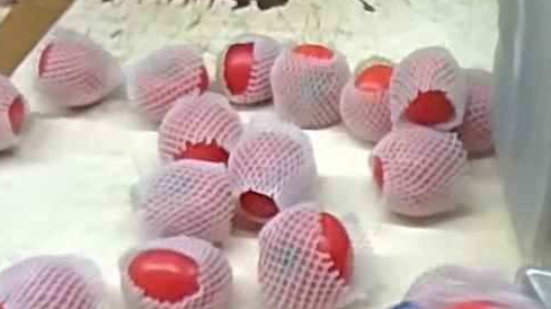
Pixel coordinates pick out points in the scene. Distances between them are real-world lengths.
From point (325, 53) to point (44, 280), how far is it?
35.1cm

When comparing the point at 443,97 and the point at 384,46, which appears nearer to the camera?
the point at 443,97

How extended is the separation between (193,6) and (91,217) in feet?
1.181

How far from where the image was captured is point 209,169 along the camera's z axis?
749 millimetres

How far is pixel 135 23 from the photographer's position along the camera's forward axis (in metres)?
1.040

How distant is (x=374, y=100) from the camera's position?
78.9cm

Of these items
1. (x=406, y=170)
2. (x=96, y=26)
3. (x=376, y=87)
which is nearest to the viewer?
(x=406, y=170)

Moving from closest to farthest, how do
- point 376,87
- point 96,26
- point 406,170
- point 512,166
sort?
point 512,166 → point 406,170 → point 376,87 → point 96,26

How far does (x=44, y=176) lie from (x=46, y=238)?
80 millimetres

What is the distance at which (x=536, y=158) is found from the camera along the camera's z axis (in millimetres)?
576

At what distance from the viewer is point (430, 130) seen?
728 millimetres

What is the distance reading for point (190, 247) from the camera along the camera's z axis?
2.212 feet

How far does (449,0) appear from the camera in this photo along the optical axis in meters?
0.998

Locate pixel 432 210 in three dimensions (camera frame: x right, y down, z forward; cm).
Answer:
(14.3, 5.1, 72.6)

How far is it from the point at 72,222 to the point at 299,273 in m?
0.271

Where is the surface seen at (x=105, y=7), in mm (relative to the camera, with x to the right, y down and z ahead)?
(-222, -194, 1070)

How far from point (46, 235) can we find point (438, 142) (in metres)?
0.388

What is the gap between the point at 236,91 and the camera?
34.48 inches

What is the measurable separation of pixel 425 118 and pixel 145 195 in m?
0.263

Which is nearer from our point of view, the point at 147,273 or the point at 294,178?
the point at 147,273

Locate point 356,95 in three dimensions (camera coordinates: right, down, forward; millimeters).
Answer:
(82, -59, 800)

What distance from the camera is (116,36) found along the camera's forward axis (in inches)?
40.64

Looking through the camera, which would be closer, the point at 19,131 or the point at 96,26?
the point at 19,131
